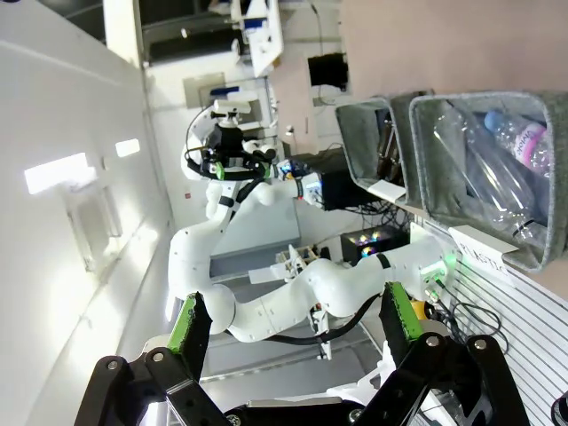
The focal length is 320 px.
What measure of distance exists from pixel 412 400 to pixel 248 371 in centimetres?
441.1

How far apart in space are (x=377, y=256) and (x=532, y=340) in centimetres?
49.5

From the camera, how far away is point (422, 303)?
38.22 inches

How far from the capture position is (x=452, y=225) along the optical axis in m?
0.501

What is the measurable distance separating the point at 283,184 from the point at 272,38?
0.893m

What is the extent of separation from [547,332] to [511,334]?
0.400 ft

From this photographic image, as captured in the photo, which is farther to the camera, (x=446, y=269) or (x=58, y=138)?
(x=58, y=138)

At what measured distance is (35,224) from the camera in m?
1.892

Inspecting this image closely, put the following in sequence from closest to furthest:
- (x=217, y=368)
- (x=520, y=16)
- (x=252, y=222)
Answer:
1. (x=520, y=16)
2. (x=217, y=368)
3. (x=252, y=222)

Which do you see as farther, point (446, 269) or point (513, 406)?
point (446, 269)

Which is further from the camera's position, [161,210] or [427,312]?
[161,210]

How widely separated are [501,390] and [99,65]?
4177 mm

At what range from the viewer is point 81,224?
2.565 metres

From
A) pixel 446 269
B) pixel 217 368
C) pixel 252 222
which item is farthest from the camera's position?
pixel 252 222

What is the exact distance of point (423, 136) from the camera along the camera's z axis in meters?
0.513

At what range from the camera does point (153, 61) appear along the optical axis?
4.419 metres

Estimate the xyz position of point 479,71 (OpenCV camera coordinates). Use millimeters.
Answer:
(322, -244, 427)

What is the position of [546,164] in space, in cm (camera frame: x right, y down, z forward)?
(31.6, -6.6, 29.6)

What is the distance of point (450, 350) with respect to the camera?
0.100 metres

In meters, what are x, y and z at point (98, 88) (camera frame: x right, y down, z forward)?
(-2.114, -1.494, 3.064)

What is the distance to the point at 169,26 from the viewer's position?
397.6 cm

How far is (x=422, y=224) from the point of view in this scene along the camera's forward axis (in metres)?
0.963

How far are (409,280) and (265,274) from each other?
2.226 m
